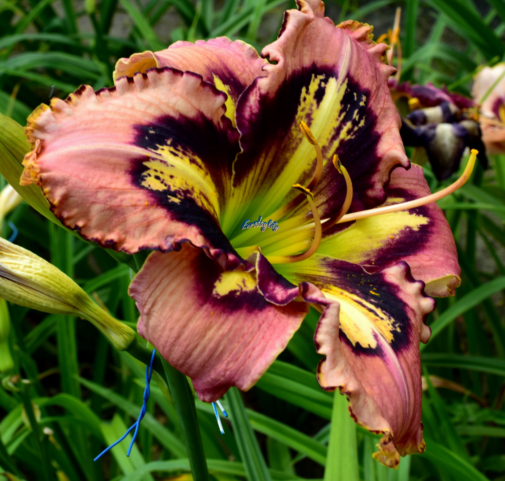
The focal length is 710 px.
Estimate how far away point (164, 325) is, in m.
0.232
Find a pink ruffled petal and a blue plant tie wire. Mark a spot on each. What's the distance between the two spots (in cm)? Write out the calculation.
Pink ruffled petal: at (138, 162), depth ≈ 23.9 cm
Blue plant tie wire: at (140, 415), depth ≈ 26.5 cm
Gap in the image plane ≈ 9.1 cm
Depth gap = 26.5 − 23.9 = 2.6 cm
Distance = √(gap in the image plane² + depth gap²) = √(9.1² + 2.6²) = 9.5 cm
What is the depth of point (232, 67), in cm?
27.8
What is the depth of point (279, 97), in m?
0.273
